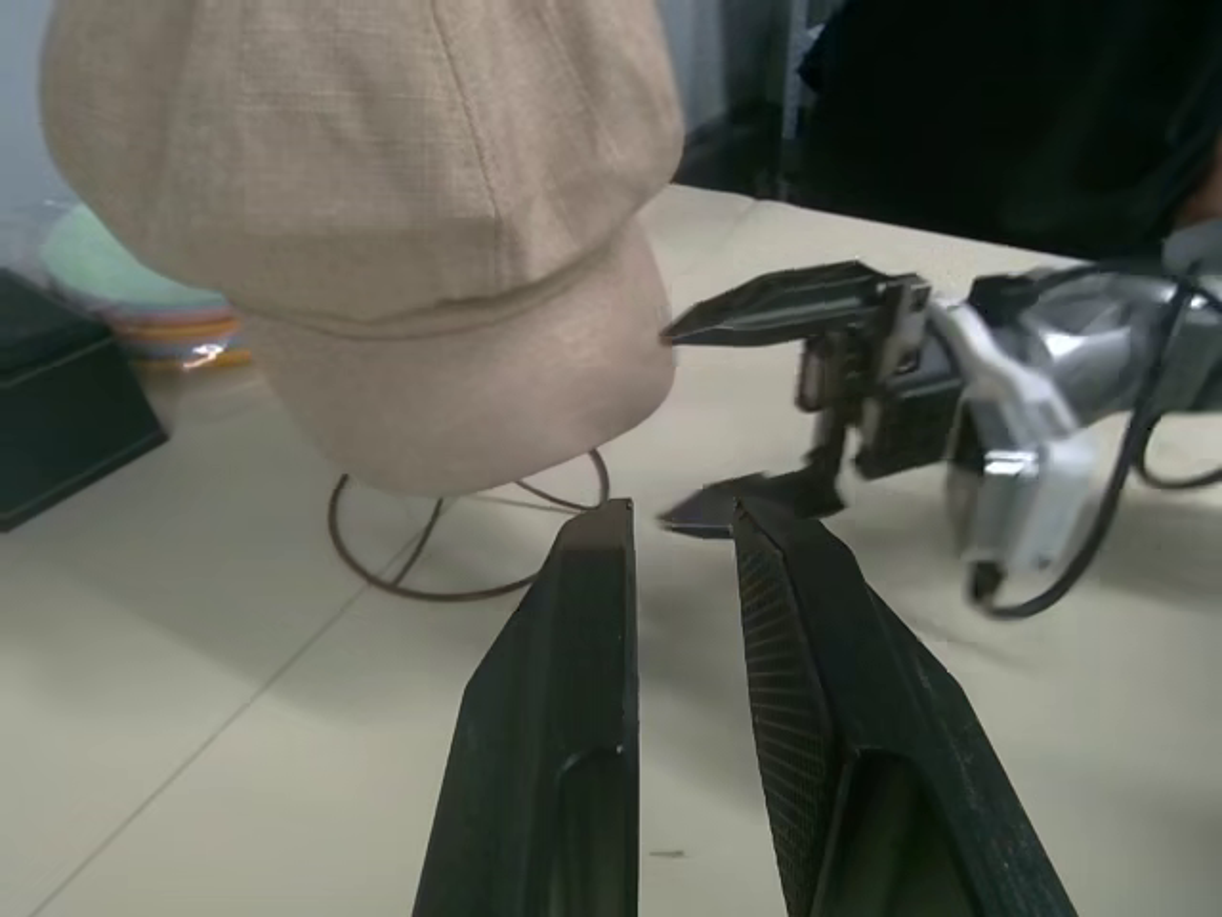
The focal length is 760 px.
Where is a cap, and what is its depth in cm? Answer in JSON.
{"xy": [409, 182], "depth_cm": 19.9}
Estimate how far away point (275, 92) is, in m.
0.191
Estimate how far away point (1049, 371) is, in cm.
26.7
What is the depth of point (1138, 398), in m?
0.283
